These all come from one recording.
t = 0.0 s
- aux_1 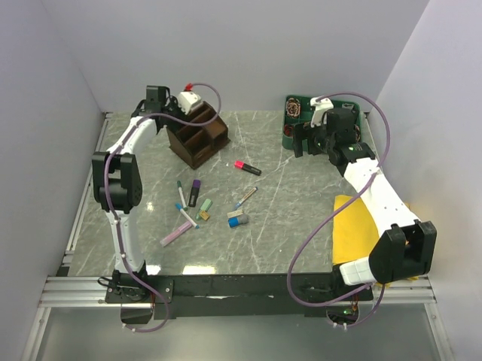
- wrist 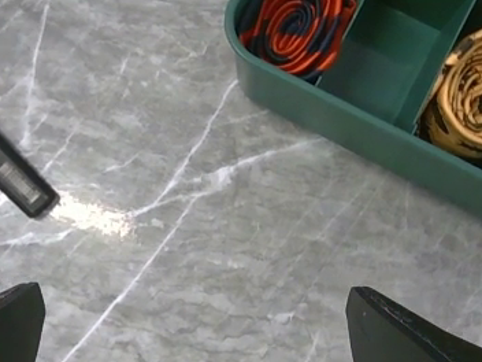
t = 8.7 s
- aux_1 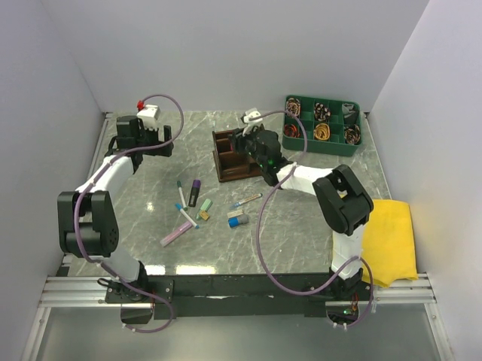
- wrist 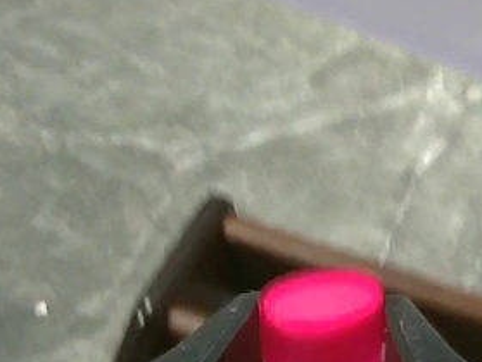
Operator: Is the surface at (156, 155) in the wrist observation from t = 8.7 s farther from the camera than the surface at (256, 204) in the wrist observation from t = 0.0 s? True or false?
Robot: True.
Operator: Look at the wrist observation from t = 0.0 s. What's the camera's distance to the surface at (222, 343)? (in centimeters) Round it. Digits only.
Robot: 35
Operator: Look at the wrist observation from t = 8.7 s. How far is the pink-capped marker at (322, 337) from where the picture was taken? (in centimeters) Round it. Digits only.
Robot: 13
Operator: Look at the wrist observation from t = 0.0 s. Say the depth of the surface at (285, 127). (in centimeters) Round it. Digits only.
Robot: 38
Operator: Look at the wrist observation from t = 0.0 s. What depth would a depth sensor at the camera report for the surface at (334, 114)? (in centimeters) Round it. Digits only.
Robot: 32
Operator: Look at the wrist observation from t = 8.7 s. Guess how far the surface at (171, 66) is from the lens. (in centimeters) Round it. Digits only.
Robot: 48
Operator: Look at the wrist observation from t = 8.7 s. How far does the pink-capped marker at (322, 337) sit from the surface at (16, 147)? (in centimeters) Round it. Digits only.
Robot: 37
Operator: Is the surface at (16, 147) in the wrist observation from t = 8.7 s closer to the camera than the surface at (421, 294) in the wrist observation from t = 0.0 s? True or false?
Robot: False.
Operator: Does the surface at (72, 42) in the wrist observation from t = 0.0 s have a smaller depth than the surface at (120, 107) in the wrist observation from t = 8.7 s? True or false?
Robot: True.
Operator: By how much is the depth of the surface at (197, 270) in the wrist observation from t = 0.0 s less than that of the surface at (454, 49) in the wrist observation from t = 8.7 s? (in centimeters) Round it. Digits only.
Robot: 7
